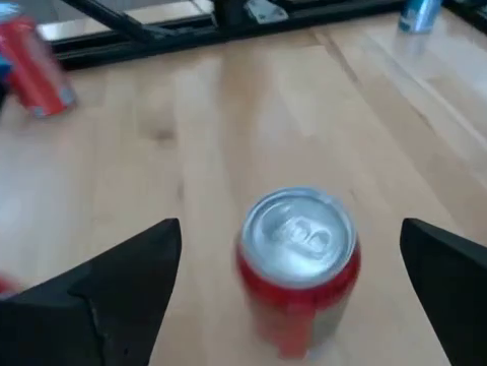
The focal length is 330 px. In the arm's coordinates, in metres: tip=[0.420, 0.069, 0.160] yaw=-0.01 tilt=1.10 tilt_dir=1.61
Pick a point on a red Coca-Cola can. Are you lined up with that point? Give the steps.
Red Coca-Cola can: pixel (10, 45)
Going straight down, the gripper lands at: (297, 305)
Offset right in the image ≈ -0.289 m
Offset up in the image ≈ 0.290 m
Image right, in the arm's axes = (cos(yaw), sin(yaw)) = (cos(-0.01), sin(-0.01)) = (1.000, -0.010)
Image up, in the arm's axes = (-sin(yaw), cos(yaw)) = (0.010, 1.000)
Move = offset right * image right + offset up * image up = -0.289 * (1.000, -0.010) + 0.290 * (0.010, 1.000) = (-0.286, 0.293) m
New position = tip + move = (0.420, 0.069) + (-0.286, 0.293) = (0.134, 0.362) m
Distance to move = sqrt((-0.286)^2 + 0.293^2) = 0.409 m
Lined up (within 0.02 m)? 0.409 >= 0.02, so no
